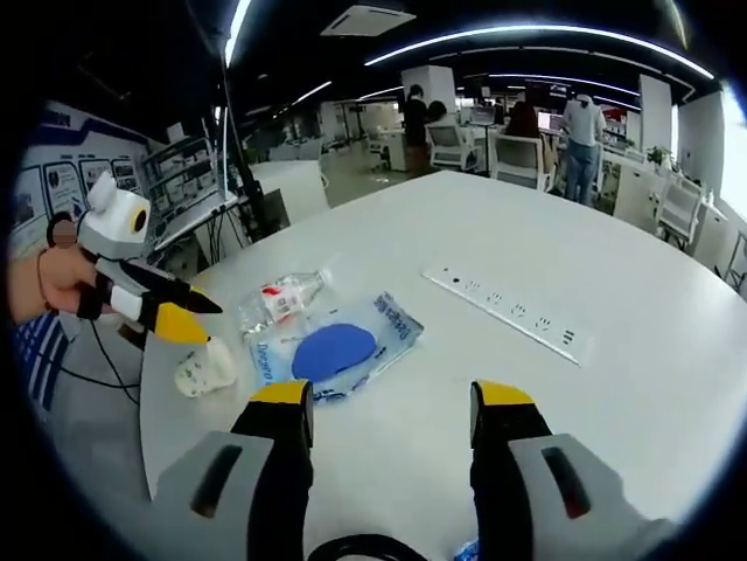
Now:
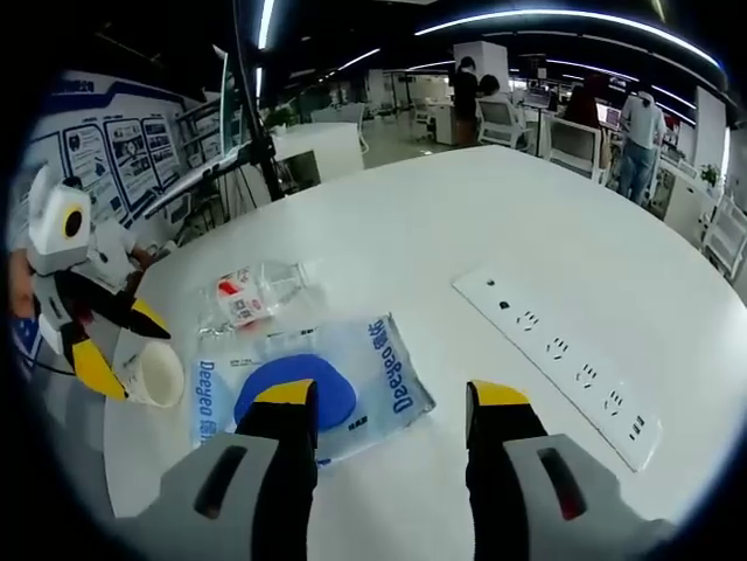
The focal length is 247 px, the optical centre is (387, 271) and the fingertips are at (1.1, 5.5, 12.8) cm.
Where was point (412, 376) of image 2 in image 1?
[407, 317]
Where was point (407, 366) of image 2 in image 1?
[403, 313]
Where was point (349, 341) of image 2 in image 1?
[364, 310]
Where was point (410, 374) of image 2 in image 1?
[406, 317]
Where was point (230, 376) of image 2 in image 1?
[283, 350]
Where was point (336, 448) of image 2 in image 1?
[370, 370]
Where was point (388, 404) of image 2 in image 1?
[396, 337]
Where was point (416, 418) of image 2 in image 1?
[415, 339]
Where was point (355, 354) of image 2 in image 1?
[370, 317]
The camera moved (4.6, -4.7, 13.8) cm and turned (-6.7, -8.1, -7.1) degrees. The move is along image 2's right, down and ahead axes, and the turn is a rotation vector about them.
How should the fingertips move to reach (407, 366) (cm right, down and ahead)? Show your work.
Same point in image 1: (403, 313)
Lens distortion: small
Without the rotation = (403, 313) rotated by (6.7, 8.1, 7.1) degrees = (435, 288)
Parallax in y = 288 - 366 = -78 px
Pixels from centre = 288 - 271 = 17 px
Depth = (focal length · move down - pixels from centre · move ahead) / parallax = (247 · (-4.7) - 17 · 13.8) / (-78) = (-1160.9 - 234.6) / (-78) = -1395.5 / (-78) = 17.9 cm
Right of the camera ≈ 1.6 cm
Down from the camera ≈ 7.3 cm
From the fingertips = (right, down, depth) - fingertips = (1.6, 7.3, 17.9) - (1.1, 5.5, 12.8) = (0.5, 1.8, 5.1) cm
Would the fingertips close on that exact spot? no
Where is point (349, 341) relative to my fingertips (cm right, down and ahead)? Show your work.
Same point in image 1: (364, 310)
Lens distortion: small
Without the rotation = (364, 310) rotated by (6.7, 8.1, 7.1) degrees = (396, 280)
Parallax in y = 280 - 341 = -61 px
Pixels from centre = 280 - 271 = 9 px
Depth = (focal length · move down - pixels from centre · move ahead) / parallax = (247 · (-4.7) - 9 · 13.8) / (-61) = (-1160.9 - 124.2) / (-61) = -1285.1 / (-61) = 21.1 cm
Right of the camera ≈ -3.3 cm
Down from the camera ≈ 6.2 cm
From the fingertips = (right, down, depth) - fingertips = (-3.3, 6.2, 21.1) - (1.1, 5.5, 12.8) = (-4.4, 0.7, 8.3) cm
Would the fingertips close on that exact spot? no
